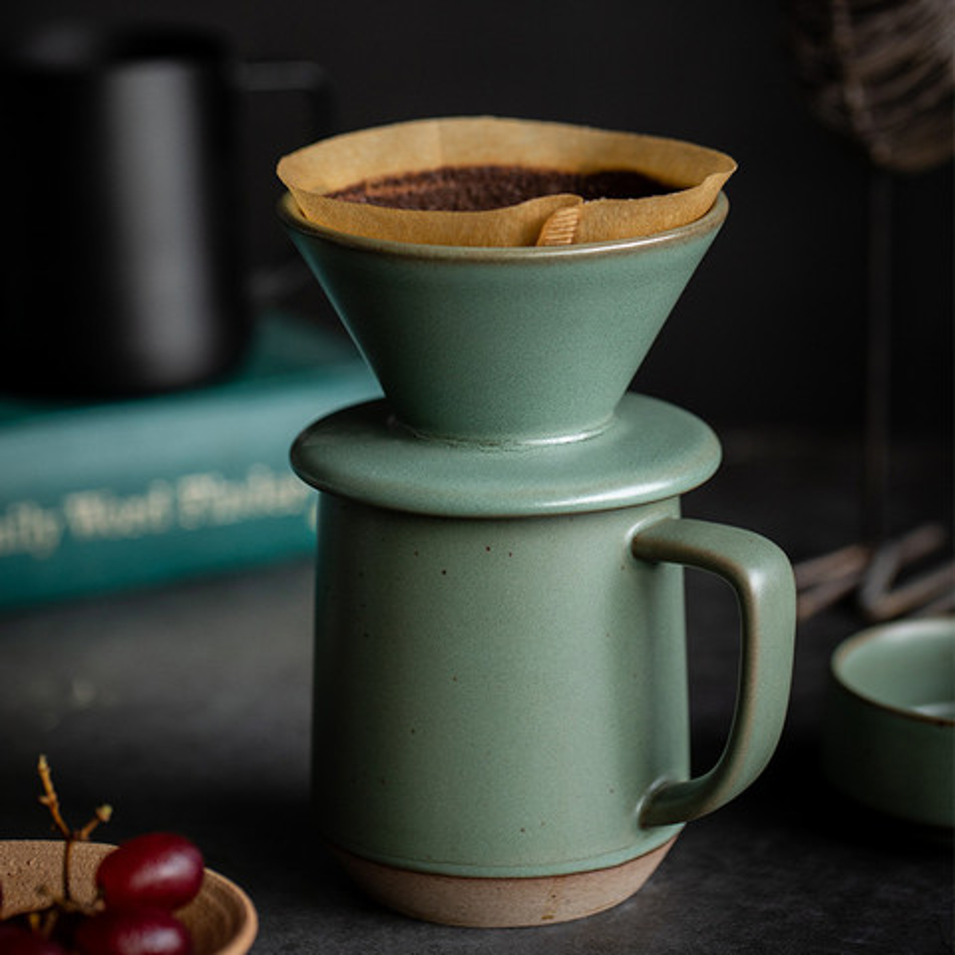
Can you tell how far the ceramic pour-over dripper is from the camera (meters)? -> 0.659 m.
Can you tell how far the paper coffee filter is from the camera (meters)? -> 0.741 m.
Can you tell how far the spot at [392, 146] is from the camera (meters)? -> 0.729 m.
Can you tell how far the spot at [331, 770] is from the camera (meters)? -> 0.715 m.
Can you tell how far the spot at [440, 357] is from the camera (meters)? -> 0.669 m.
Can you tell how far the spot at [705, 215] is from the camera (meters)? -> 0.678 m.
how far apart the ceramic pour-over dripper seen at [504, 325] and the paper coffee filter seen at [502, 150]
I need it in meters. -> 0.098 m.
